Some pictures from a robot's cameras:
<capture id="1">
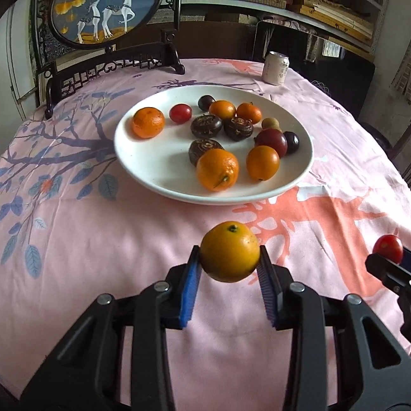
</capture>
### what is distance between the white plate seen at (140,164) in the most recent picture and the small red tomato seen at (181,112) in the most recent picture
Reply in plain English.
It comes to 10.2 centimetres.

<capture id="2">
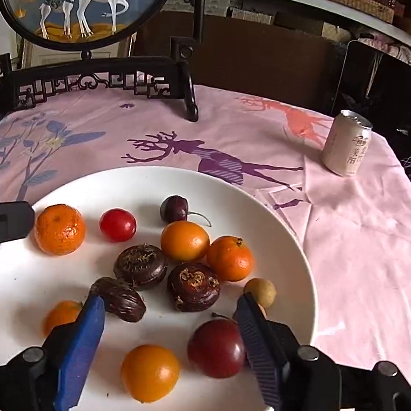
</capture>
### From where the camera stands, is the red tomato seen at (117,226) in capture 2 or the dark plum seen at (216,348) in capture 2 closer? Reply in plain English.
That's the dark plum.

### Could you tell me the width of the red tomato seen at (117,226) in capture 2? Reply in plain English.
Looks like 3.3 centimetres.

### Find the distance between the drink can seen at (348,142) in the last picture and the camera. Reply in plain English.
Its depth is about 33.7 centimetres.

